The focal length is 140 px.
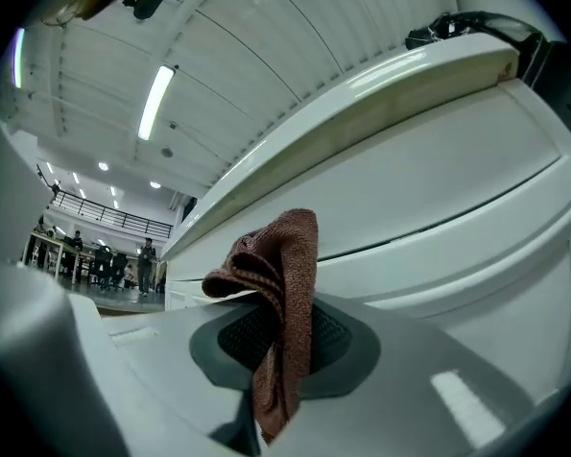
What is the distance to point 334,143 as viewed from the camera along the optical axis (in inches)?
4.70

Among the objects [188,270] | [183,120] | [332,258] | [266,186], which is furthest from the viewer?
[183,120]

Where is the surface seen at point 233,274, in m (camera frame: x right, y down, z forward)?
(-0.028, 0.025, 0.076)

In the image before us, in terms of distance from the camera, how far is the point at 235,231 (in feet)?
0.711

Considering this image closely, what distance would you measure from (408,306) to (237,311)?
99mm

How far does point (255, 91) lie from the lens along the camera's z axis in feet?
4.825

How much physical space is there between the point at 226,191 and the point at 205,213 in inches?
2.84

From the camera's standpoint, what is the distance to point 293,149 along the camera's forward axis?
0.127 metres

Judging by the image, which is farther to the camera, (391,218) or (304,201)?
(304,201)

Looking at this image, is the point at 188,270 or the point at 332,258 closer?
the point at 332,258

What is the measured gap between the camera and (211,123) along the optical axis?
1831 millimetres

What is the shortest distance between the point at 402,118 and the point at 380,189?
0.076 m

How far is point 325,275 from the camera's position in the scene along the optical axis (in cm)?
10.5

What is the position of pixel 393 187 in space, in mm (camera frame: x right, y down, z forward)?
(81, -30, 90)

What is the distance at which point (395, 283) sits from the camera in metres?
0.073

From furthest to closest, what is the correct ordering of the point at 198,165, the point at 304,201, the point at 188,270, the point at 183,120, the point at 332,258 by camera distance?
the point at 198,165 → the point at 183,120 → the point at 188,270 → the point at 304,201 → the point at 332,258

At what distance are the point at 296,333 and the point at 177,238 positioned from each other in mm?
414

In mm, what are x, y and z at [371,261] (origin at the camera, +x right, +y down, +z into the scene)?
(56, 22, 85)

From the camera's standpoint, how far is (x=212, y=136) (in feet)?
6.789

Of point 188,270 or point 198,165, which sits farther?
point 198,165

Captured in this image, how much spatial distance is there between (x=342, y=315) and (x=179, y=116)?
111.47 inches

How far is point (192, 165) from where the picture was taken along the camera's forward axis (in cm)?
258.9

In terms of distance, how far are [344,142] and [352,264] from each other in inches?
4.33
